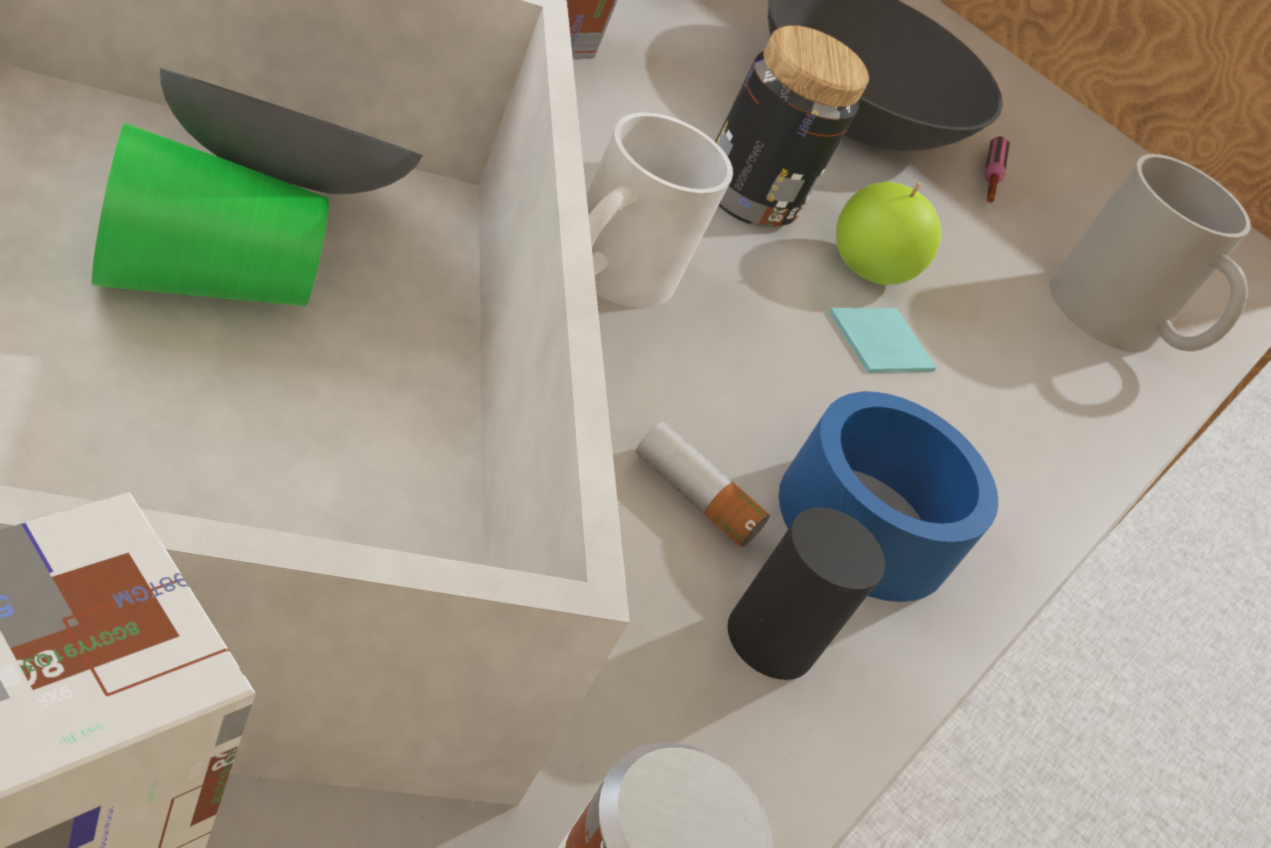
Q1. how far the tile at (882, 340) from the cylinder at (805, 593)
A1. Roughly 11.3 in.

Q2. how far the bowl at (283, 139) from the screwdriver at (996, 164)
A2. Roughly 23.6 in.

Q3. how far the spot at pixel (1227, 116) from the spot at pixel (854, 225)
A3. Roughly 18.6 in.

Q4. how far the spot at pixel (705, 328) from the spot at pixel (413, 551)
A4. Roughly 10.1 in.

